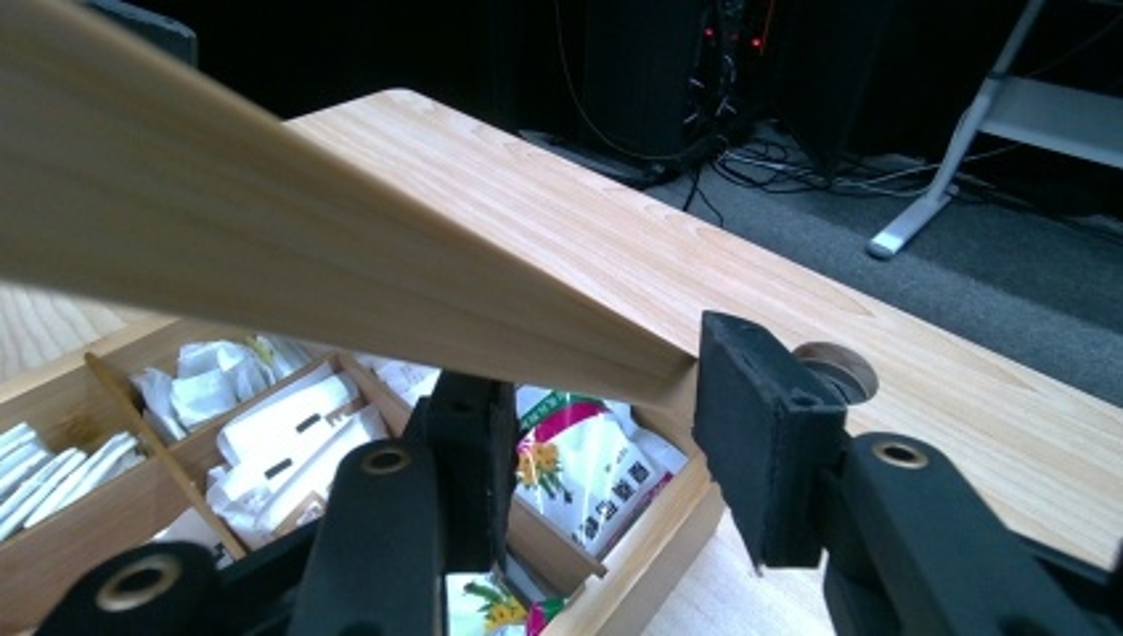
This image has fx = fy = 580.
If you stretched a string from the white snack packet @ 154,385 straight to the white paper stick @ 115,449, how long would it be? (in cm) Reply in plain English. roughly 3.0 cm
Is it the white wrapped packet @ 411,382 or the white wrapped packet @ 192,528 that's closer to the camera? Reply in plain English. I'd say the white wrapped packet @ 192,528.
